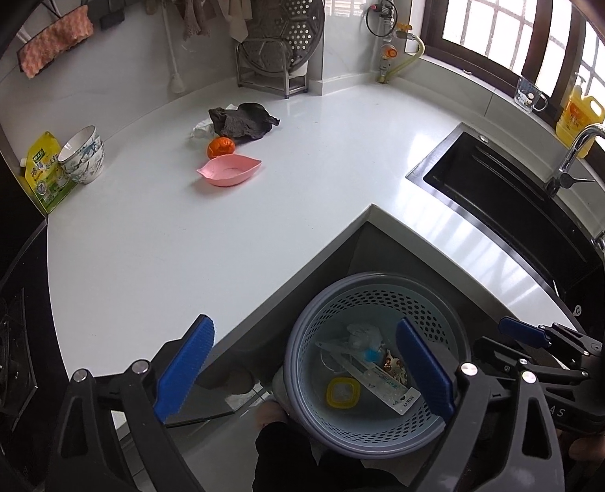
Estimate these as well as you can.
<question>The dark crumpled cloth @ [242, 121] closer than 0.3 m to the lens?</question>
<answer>no</answer>
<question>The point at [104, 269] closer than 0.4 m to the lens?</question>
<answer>yes</answer>
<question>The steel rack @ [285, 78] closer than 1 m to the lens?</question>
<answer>yes</answer>
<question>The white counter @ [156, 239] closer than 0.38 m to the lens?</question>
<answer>yes</answer>
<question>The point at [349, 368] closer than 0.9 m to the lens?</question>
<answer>yes</answer>
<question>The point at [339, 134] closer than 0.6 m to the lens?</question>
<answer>yes</answer>
